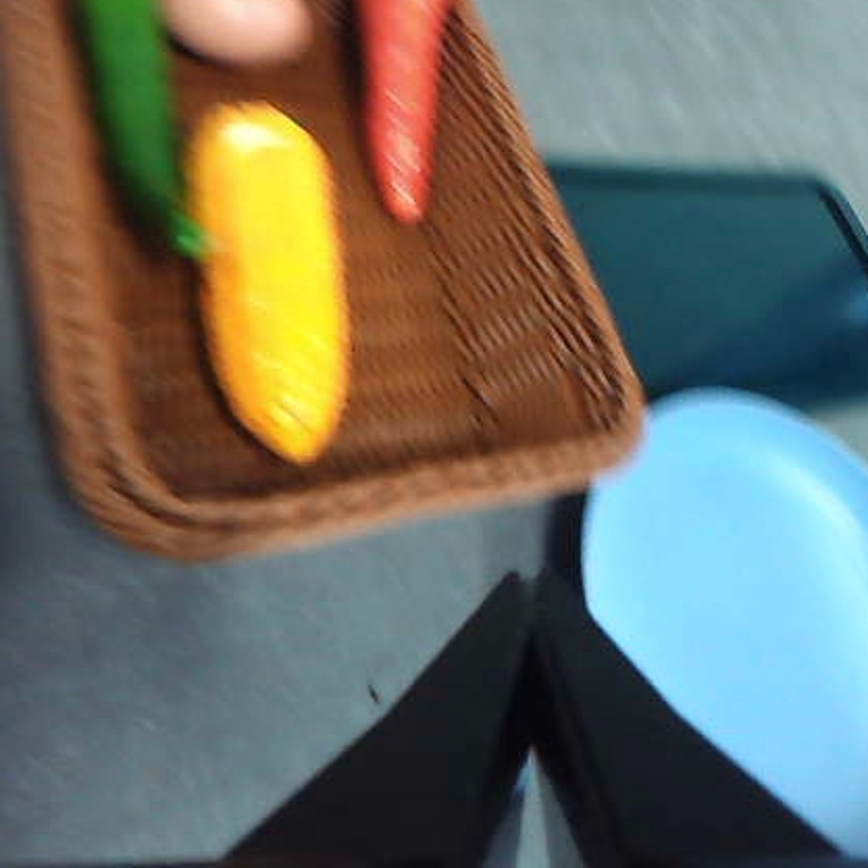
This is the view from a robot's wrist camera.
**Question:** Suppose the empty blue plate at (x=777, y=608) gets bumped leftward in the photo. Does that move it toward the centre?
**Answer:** Yes

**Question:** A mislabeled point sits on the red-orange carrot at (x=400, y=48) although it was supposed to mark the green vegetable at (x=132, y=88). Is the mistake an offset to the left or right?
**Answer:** Right

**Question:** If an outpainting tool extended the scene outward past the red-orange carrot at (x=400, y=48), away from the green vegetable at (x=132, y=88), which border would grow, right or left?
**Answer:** Right

